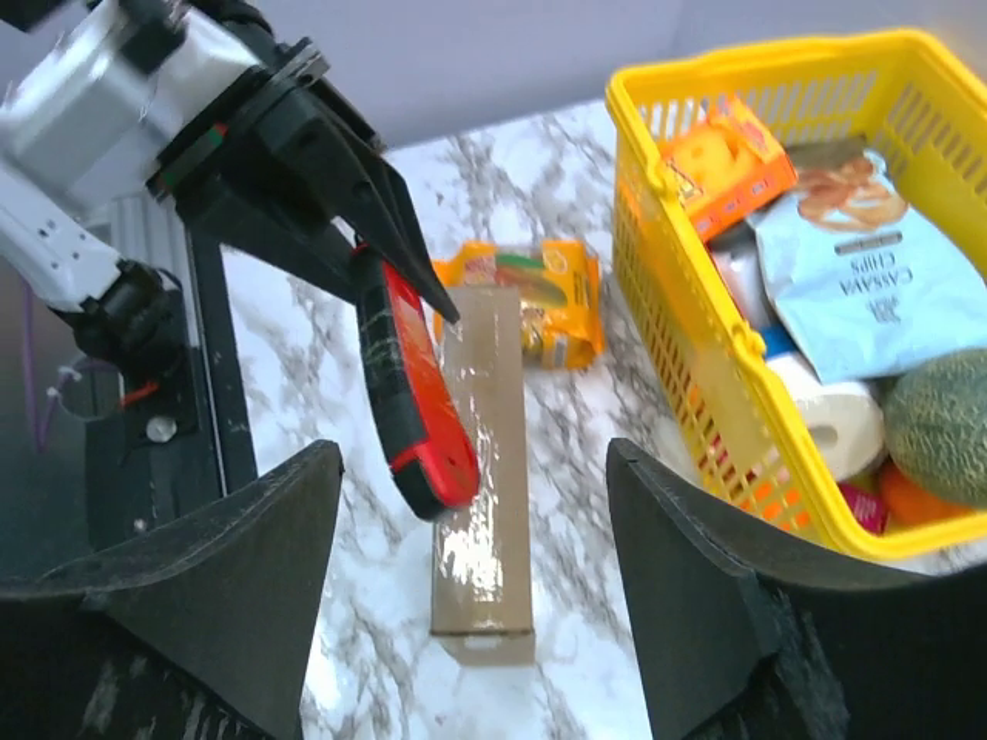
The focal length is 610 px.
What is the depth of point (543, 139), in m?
0.86
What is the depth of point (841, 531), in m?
0.33
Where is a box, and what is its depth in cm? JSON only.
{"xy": [731, 168], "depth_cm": 54.1}
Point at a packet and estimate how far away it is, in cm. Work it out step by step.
Position in the image: (872, 292)
Edge pixels: (780, 316), (928, 221)
Span in pixels = sqrt((928 - 780)^2 + (316 - 221)^2) = 176 px
True span ≈ 16.0 cm
Distance from the camera = focal length * true span / span in pixels = 610 * 16.0 / 176 = 55.5 cm
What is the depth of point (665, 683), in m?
0.11
